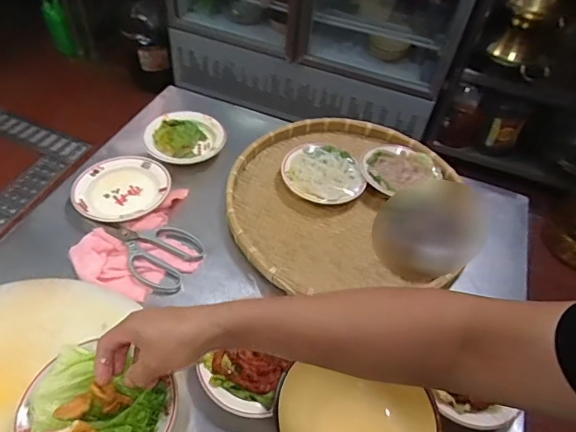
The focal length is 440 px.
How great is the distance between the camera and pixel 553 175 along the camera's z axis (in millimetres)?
1668

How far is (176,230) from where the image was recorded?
684mm

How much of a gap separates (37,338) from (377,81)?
1.569 meters

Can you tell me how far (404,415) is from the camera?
1.556 ft

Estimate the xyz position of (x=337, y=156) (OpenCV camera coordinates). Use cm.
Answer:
(8.9, -10.6, 79.4)

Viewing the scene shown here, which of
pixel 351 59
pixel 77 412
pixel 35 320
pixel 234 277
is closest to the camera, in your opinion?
pixel 77 412

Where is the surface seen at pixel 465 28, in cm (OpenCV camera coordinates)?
(65.8, -69.5, 164.6)

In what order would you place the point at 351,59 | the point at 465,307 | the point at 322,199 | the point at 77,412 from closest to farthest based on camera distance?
the point at 465,307, the point at 77,412, the point at 322,199, the point at 351,59

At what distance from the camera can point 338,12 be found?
1684 millimetres

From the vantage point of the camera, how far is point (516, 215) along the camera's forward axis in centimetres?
74.8

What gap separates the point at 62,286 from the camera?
21.35 inches

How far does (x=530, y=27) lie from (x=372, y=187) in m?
1.166

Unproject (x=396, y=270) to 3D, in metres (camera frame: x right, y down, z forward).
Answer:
(0.193, 0.097, 0.792)

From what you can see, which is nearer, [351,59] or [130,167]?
[130,167]

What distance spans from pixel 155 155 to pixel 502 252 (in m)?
0.600

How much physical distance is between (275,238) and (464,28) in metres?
1.376

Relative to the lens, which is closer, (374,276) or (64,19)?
(374,276)

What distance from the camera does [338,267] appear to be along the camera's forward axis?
0.680 m

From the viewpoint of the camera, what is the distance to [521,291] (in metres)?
0.687

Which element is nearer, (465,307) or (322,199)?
(465,307)

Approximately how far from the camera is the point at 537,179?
5.518ft

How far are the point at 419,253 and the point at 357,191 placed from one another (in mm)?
162

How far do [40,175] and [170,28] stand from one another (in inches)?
29.94
